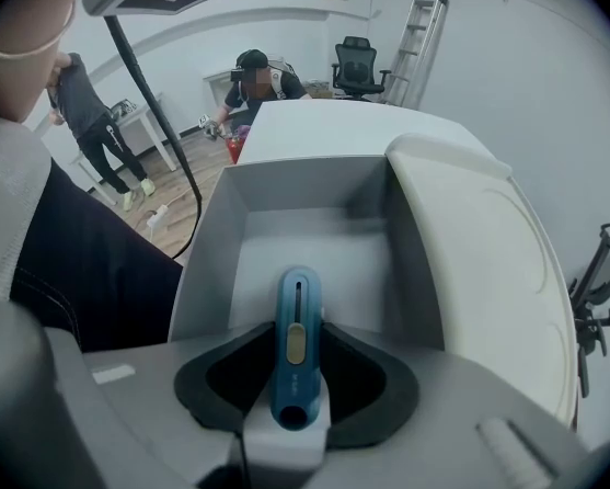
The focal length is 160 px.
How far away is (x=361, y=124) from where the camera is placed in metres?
0.23

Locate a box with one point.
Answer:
[280, 237]

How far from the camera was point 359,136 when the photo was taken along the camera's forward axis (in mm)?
211

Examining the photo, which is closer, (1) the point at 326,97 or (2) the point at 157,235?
(2) the point at 157,235

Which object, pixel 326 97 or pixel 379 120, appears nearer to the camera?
pixel 379 120

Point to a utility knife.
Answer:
[296, 304]

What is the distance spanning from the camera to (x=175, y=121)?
5.203ft

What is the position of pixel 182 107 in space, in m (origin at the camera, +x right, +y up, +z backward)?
(-1.613, 1.812, -1.494)

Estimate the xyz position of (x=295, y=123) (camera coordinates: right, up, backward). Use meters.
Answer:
(-0.015, 0.194, -0.231)

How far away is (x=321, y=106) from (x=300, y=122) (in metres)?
0.10

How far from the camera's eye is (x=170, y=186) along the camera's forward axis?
1.22 m

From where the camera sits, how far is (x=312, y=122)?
234 millimetres

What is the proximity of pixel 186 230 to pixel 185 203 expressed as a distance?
28.2 cm

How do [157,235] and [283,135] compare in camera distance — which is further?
[157,235]

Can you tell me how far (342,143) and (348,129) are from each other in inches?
2.05

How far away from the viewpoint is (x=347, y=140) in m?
0.20

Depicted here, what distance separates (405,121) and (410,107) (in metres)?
2.02

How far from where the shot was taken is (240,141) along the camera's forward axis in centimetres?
79.2

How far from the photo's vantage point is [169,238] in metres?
0.95
